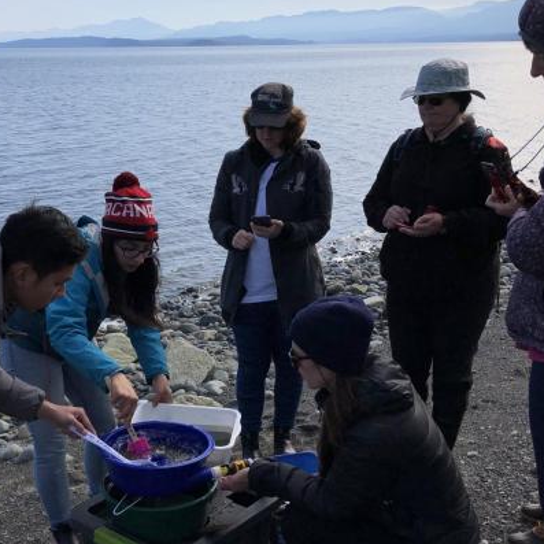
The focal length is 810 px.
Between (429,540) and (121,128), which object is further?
(121,128)

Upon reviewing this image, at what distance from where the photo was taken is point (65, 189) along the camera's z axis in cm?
1905

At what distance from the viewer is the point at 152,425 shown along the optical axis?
3.48 m

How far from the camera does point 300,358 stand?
3.10m

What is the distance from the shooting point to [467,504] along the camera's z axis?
10.7 ft

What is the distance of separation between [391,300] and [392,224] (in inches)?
17.0

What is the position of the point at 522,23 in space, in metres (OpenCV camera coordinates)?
(0.75, -0.74, 2.51)

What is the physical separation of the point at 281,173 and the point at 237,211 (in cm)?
36

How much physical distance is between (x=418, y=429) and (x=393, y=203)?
1671mm

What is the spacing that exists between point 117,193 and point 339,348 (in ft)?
4.28

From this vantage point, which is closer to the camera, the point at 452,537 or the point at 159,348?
the point at 452,537

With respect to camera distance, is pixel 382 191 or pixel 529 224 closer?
pixel 529 224

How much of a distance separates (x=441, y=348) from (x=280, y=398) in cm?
122

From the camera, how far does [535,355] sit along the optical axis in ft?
8.53

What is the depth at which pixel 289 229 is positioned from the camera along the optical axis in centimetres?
469

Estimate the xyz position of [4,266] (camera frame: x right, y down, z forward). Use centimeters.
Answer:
(-89, -2, 268)

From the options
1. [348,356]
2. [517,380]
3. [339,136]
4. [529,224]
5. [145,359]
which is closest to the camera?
[529,224]

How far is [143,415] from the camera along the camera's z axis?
13.5ft

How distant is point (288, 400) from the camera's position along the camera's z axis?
5.07 m

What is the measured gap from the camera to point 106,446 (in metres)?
3.12

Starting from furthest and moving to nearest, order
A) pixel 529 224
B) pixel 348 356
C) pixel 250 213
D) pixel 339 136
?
pixel 339 136
pixel 250 213
pixel 348 356
pixel 529 224

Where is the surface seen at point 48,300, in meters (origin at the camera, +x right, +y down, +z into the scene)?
(-0.78, 0.10, 2.82)

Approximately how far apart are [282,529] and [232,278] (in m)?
1.90
